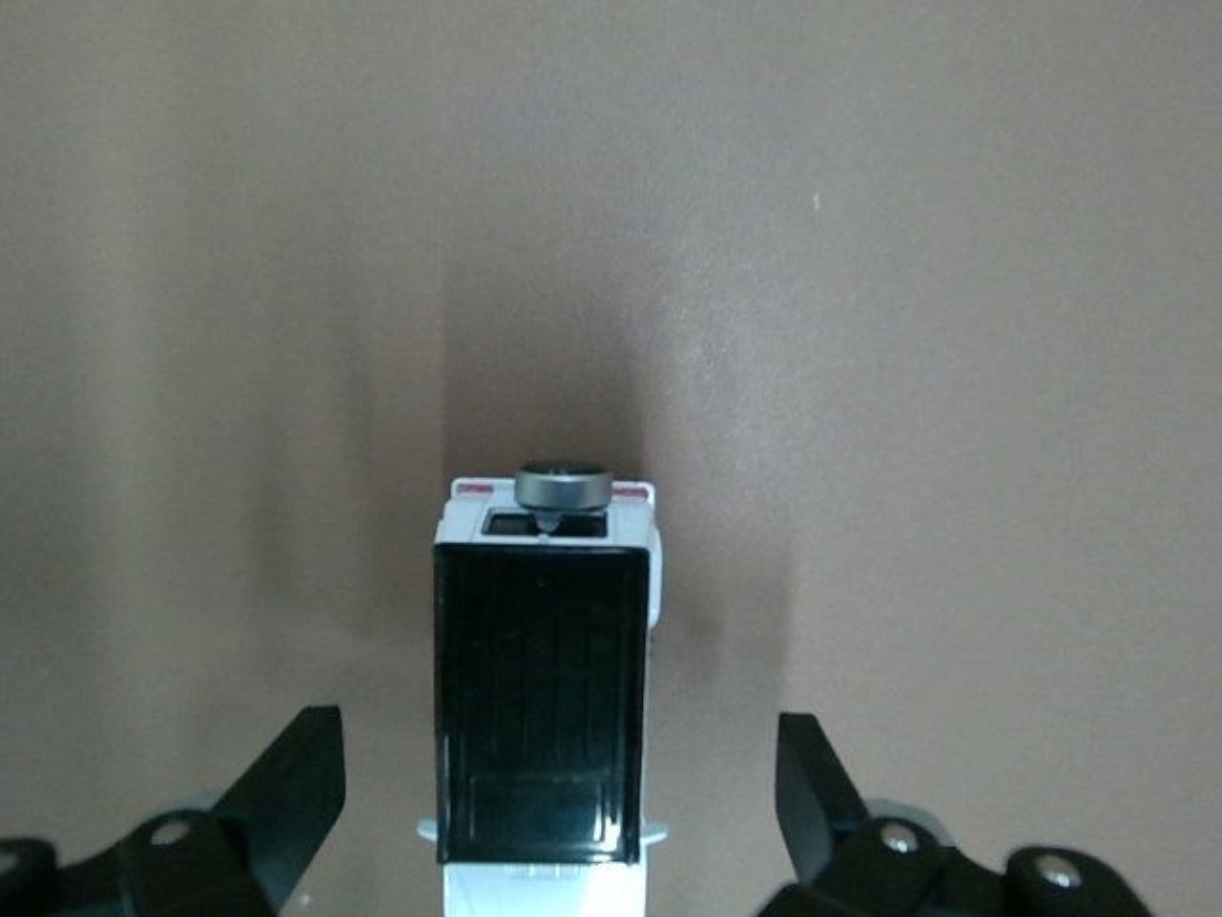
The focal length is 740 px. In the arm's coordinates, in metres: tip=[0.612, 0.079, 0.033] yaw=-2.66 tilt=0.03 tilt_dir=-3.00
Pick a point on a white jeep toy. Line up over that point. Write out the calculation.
White jeep toy: at (543, 673)
Spot straight below the gripper: (567, 730)
Offset right in the picture ≈ -0.004 m
Offset up in the picture ≈ 0.023 m
Picture right, in the arm's axes = (cos(yaw), sin(yaw)) = (cos(-2.66), sin(-2.66)) = (-0.886, -0.463)
Picture up, in the arm's axes = (-sin(yaw), cos(yaw)) = (0.463, -0.886)
Move = offset right * picture right + offset up * picture up = -0.004 * (-0.886, -0.463) + 0.023 * (0.463, -0.886) = (0.014, -0.019) m
Goal = tip + move = (0.612, 0.079) + (0.014, -0.019) = (0.626, 0.060) m
Distance to move = sqrt(0.014^2 + (-0.019)^2) = 0.024 m
Lined up already (within 0.02 m)? 0.024 >= 0.02, so no
